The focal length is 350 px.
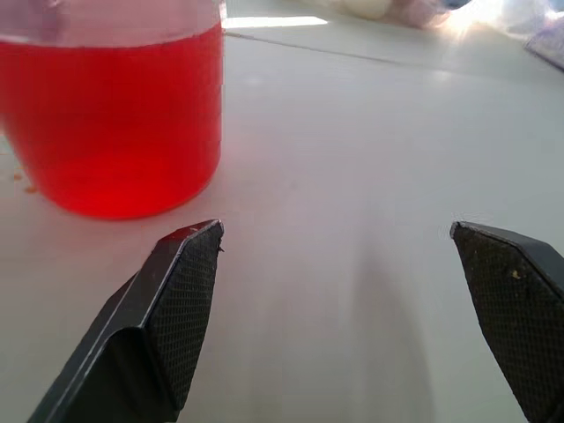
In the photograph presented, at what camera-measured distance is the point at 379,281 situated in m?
0.135

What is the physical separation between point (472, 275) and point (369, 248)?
0.194ft

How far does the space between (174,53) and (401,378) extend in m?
0.126

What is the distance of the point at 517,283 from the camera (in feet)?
0.232

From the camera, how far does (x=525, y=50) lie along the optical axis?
0.434 metres

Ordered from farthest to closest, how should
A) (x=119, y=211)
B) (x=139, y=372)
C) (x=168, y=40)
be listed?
(x=119, y=211), (x=168, y=40), (x=139, y=372)

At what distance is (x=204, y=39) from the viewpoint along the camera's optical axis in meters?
0.119

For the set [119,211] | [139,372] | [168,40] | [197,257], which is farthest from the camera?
[119,211]

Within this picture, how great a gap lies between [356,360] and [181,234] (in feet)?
0.236

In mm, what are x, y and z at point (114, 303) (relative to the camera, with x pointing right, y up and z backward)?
(-29, -16, -61)

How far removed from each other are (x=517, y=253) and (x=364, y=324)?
63mm

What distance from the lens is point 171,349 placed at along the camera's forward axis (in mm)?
65

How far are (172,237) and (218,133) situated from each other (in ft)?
0.292

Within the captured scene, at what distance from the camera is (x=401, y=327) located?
123 millimetres

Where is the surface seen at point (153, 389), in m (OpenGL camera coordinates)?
(-0.022, -0.032, -0.062)

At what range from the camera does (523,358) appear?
2.69 inches

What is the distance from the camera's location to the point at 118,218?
0.459 ft

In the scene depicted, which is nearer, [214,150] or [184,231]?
[184,231]

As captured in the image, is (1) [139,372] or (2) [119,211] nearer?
(1) [139,372]

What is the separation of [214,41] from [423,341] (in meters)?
0.131

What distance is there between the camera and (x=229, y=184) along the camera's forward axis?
168 mm

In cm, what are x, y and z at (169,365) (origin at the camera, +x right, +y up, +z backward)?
(-2.0, -2.8, -6.3)
